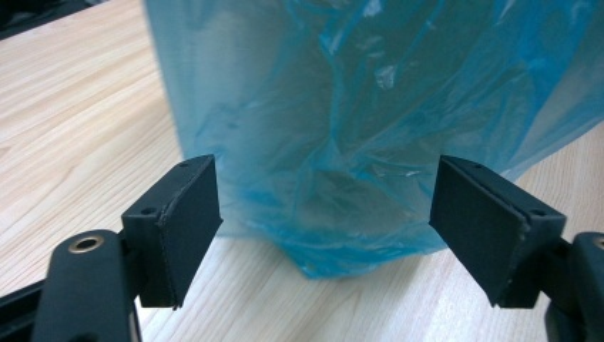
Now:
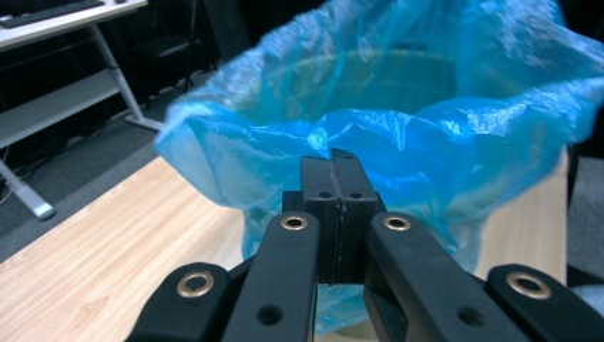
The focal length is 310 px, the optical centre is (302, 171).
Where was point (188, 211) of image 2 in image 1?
[138, 64]
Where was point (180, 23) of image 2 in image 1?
out of view
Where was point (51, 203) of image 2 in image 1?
out of view
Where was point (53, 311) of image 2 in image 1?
out of view
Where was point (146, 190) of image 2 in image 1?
[83, 35]
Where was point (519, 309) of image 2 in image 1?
on the gripper
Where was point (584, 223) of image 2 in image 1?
hidden
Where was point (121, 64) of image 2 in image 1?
out of view
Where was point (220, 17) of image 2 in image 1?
out of view
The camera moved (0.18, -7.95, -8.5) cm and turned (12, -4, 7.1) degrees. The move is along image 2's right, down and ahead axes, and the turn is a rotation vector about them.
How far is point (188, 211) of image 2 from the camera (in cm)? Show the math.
Match in image 1: (138, 64)
Lens distortion: small
Corrected for the turn = (138, 64) rotated by (-12, 4, -7.1) degrees = (164, 153)
Disparity in y = 153 - 211 = -58 px
Pixels from centre = 153 - 171 = -18 px
Depth = (focal length * move down - pixels from centre * move ahead) / disparity = (310 * (-7.95) - (-18) * (-8.5)) / (-58) = (-2464.5 - 153) / (-58) = -2617.5 / (-58) = 45.1 cm
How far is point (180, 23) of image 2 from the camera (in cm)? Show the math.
Match in image 1: out of view, so can't triangulate
Depth by eye ≈ 230.9 cm
